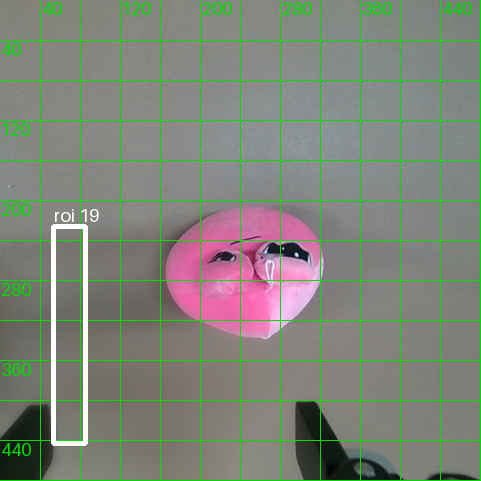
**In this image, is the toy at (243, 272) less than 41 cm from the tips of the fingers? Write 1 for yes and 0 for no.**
1

